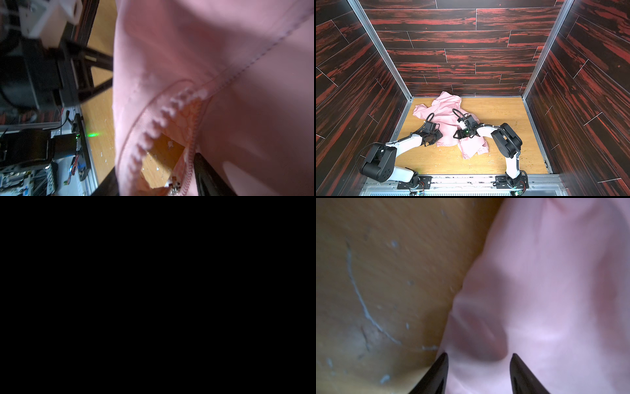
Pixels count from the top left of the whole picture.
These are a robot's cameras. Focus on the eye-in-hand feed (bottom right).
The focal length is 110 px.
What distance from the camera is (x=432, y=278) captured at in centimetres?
8.7

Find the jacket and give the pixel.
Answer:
[553, 300]

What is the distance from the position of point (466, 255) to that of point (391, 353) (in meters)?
0.094

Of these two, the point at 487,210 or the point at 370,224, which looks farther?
the point at 487,210

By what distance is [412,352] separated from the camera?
0.089 meters

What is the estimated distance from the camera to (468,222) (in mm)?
92

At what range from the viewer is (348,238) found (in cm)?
6.7

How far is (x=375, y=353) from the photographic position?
0.080 m

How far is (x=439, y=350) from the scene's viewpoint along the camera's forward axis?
0.320 ft

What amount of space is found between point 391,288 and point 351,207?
0.158ft

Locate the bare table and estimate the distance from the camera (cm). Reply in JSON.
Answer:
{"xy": [383, 282], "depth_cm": 7.7}

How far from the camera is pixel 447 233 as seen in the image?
0.087 metres

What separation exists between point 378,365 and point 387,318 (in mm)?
33

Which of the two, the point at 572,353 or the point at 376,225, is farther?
the point at 572,353

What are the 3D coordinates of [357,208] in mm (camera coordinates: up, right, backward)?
(51, -73, -67)

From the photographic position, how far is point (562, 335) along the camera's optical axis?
0.100m

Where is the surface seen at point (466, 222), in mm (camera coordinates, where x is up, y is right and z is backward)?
(59, -9, -91)
